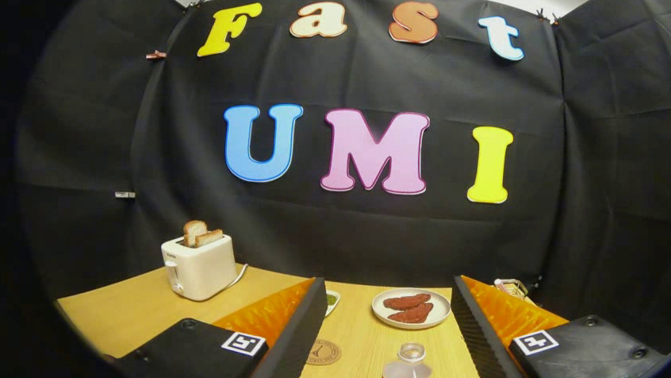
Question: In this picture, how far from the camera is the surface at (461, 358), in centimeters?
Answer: about 35.8 centimeters

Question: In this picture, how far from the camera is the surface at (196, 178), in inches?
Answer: about 38.1 inches

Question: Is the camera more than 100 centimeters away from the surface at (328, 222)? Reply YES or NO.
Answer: NO

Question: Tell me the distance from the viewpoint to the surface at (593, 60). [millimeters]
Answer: about 484 millimeters

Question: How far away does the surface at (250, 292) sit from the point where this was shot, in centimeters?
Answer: about 66.8 centimeters

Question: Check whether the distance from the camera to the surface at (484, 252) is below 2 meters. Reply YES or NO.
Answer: YES

